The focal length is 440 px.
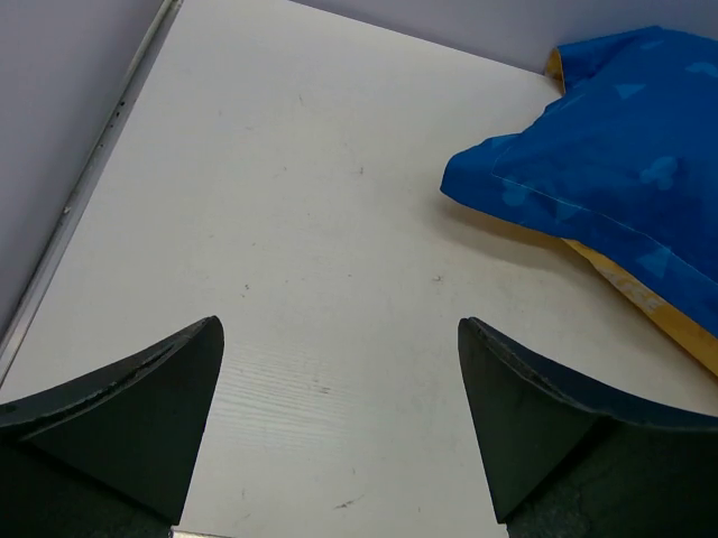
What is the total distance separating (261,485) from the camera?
1.301ft

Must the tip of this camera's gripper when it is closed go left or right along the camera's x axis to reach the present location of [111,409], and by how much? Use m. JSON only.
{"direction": "left", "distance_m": 0.042}

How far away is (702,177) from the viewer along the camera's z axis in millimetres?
424

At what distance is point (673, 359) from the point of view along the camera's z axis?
542 mm

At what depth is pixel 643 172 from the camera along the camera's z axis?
0.435m

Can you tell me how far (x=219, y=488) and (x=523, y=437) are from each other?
36.9 centimetres

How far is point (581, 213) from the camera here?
0.466 metres

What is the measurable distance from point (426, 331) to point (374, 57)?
1.369 ft

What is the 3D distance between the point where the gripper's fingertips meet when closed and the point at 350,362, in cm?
31.8

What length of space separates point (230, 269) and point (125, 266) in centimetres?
10.6

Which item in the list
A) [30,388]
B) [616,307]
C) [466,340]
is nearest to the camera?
[466,340]

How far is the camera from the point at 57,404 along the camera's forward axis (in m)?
0.078

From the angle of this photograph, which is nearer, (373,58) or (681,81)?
(681,81)

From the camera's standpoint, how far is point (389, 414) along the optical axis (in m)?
0.446

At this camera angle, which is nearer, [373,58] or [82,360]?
[82,360]

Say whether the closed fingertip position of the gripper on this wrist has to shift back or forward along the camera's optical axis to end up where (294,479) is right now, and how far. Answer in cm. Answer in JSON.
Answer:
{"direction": "forward", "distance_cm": 25.5}

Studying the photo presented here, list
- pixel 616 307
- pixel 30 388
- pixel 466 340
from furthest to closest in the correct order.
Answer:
pixel 616 307 → pixel 30 388 → pixel 466 340

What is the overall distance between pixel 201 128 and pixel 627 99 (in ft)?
1.591

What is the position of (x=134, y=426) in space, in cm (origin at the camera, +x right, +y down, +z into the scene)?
(-4.6, 3.2, 9.1)

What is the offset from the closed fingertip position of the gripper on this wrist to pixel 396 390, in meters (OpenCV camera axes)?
(0.046, 0.103, 0.307)

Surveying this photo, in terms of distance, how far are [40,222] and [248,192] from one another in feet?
0.721

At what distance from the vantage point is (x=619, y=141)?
1.445 feet

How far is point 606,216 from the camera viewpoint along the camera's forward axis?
462 millimetres

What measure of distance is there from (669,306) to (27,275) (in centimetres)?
69.8

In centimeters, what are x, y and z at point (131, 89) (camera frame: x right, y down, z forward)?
(-28.3, -23.3, 54.9)

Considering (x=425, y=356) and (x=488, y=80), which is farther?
(x=488, y=80)

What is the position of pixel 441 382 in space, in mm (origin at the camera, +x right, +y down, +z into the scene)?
(90, 116, 470)
